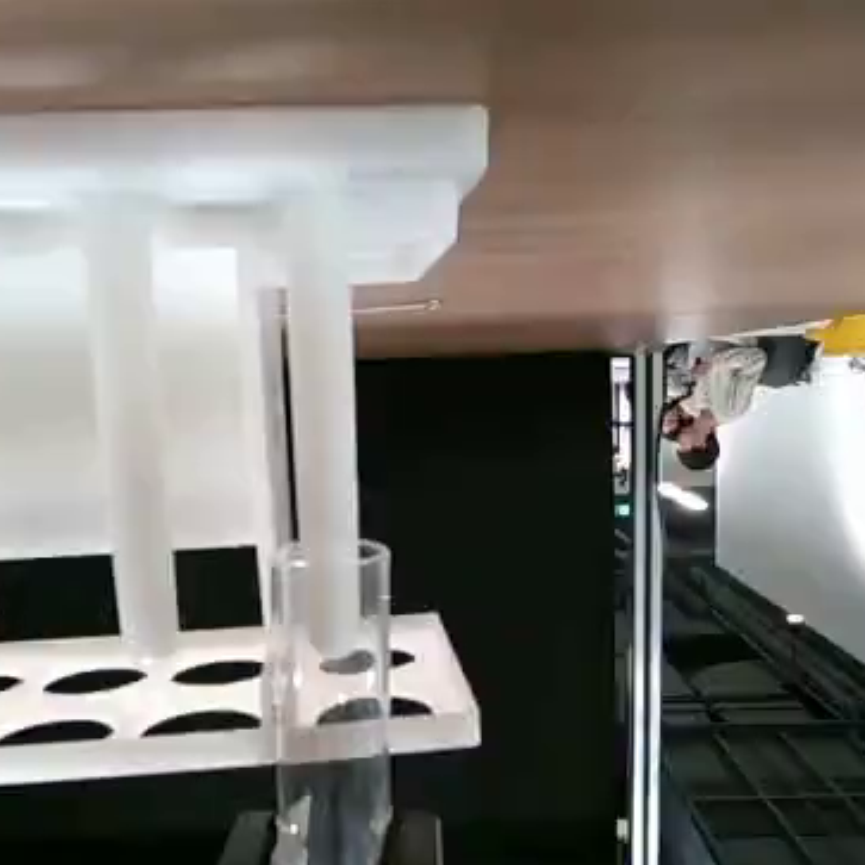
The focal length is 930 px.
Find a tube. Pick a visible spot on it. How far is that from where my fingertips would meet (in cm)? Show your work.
Where the fingertips would meet: pixel (341, 861), depth ≈ 15.6 cm
Tube: pixel (330, 692), depth ≈ 13.6 cm
Ahead = object depth - fingertip depth = 13.6 - 15.6 = -2.0 cm
Right of the fingertips ≈ -0.1 cm
Down from the fingertips ≈ -3.1 cm
Distance = √(ahead² + right² + down²) = √((-2.0)² + (-0.1)² + (-3.1)²) = 3.7 cm
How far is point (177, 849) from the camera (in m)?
1.48
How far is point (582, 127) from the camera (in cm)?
12.8
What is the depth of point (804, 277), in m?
0.36
